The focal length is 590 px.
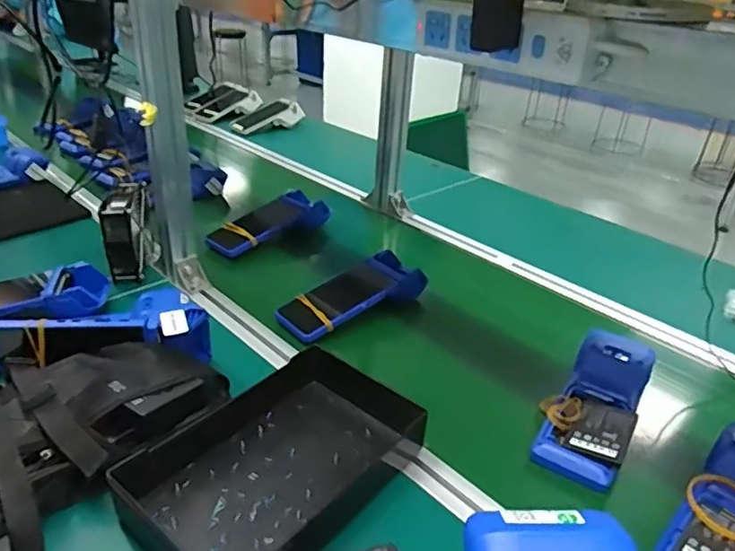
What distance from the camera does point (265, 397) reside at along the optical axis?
623 mm

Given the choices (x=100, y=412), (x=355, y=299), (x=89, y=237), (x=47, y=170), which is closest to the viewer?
(x=100, y=412)

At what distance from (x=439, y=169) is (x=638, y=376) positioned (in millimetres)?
827

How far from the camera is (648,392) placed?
2.991 ft

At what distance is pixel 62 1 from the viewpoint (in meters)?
2.20

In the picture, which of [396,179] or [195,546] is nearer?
[195,546]

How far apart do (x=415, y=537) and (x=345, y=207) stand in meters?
0.79

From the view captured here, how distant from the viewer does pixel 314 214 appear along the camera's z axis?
1050 mm

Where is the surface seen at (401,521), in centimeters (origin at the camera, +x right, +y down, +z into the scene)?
(3.3, 23.6, 56.4)

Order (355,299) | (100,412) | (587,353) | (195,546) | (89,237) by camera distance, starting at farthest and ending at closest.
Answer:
(89,237)
(355,299)
(587,353)
(100,412)
(195,546)

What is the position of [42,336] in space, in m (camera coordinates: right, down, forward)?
(-0.348, 0.066, 0.623)

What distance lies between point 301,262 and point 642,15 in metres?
0.70

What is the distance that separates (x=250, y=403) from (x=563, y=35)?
0.46 m

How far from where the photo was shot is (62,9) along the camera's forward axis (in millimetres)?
2285

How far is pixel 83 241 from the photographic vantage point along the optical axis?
1053mm

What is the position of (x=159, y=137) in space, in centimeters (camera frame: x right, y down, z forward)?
(-28.5, -18.9, 80.0)

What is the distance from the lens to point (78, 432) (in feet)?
1.75

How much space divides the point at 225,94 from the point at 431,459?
1448mm

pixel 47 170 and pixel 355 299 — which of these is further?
pixel 47 170

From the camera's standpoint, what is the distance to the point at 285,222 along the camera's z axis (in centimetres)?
101.9

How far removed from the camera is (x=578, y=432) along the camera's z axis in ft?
2.02

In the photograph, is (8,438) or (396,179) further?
(396,179)

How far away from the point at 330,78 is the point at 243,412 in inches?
95.36
